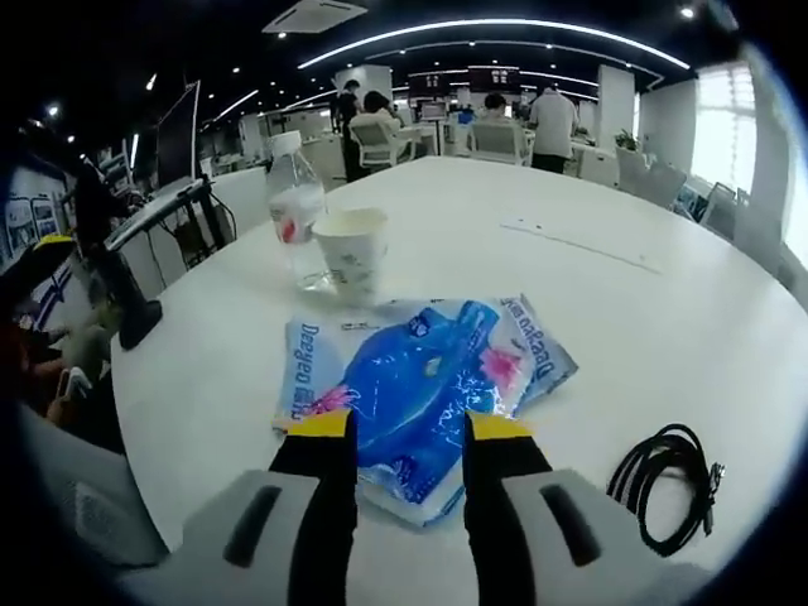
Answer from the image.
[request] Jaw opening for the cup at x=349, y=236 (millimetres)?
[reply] 53 millimetres.
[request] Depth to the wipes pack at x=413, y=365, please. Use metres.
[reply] 0.167 metres.
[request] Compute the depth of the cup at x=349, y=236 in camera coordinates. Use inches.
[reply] 8.5 inches.
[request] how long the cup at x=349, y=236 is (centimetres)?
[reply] 9.2 centimetres.
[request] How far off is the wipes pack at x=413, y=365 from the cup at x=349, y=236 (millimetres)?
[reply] 118 millimetres.
